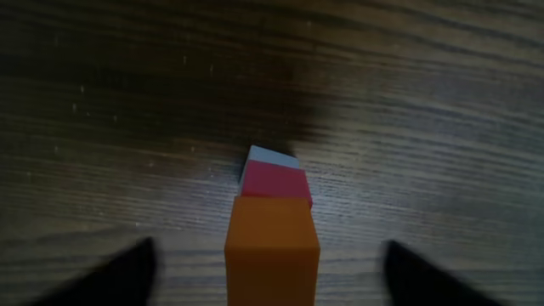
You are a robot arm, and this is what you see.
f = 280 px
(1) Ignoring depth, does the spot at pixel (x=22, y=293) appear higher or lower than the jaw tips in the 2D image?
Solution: lower
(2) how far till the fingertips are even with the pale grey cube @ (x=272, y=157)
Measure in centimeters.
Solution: 5.5 centimeters
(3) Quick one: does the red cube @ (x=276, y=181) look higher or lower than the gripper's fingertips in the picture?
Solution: higher
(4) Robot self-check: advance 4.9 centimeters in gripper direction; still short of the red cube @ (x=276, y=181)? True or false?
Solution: false
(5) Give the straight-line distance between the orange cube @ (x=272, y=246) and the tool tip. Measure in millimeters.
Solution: 24 millimeters
